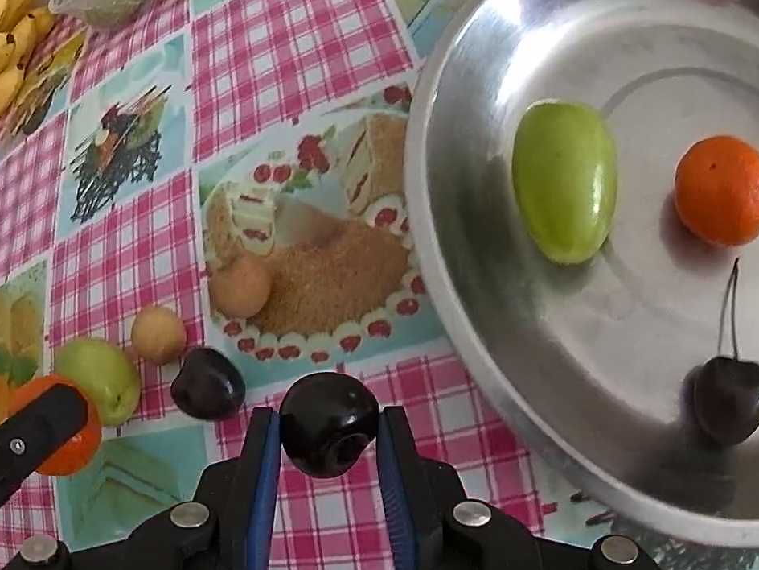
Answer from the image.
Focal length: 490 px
Taking depth into account, the metal plate at (688,37) and the green fruit at (564,150) are 0.109 metres apart.
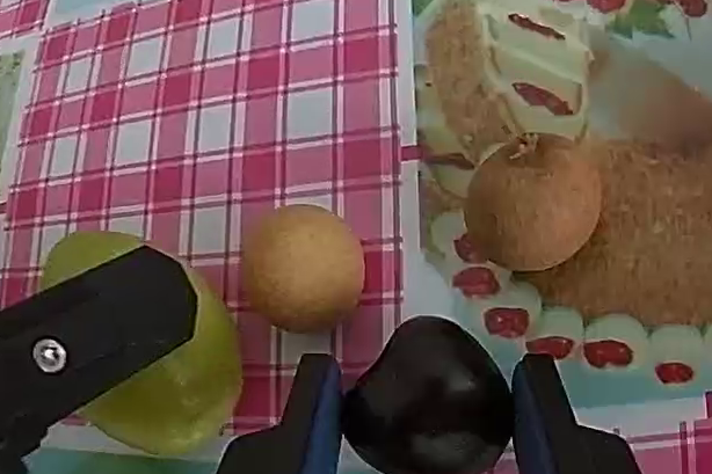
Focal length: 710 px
Taking depth into account, the small tan fruit at (303,256) and the green fruit at (180,398) are 0.036 metres apart.
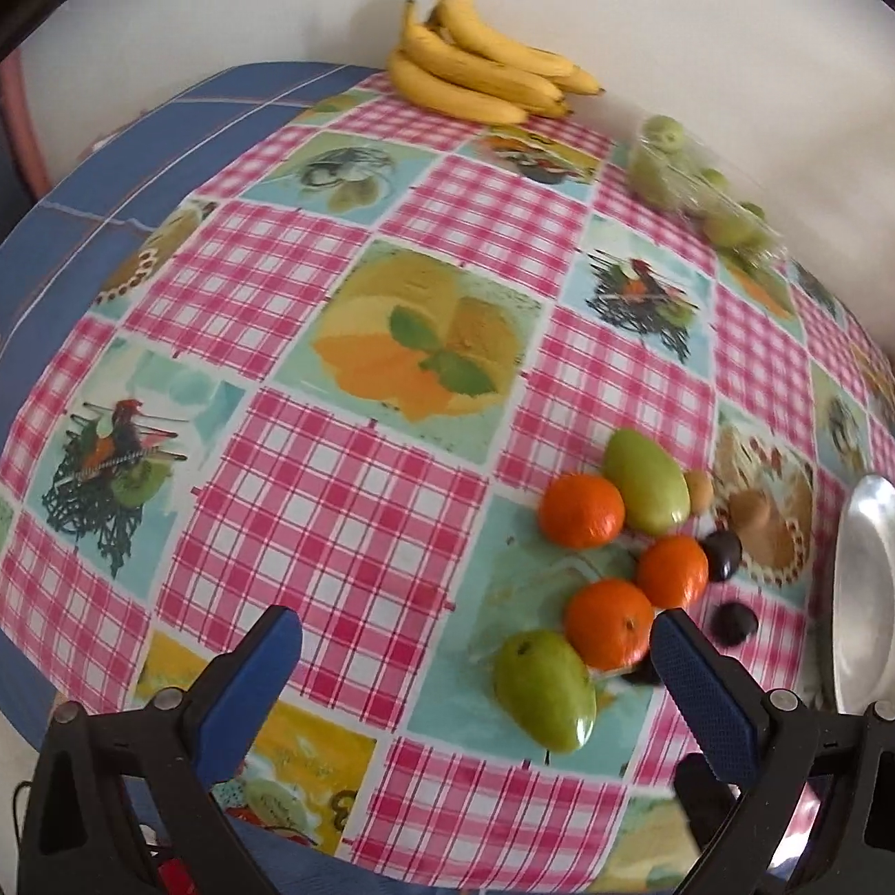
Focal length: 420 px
Taking depth into account, the orange at (582,511) and the green fruit at (540,679) are 0.070 metres apart.
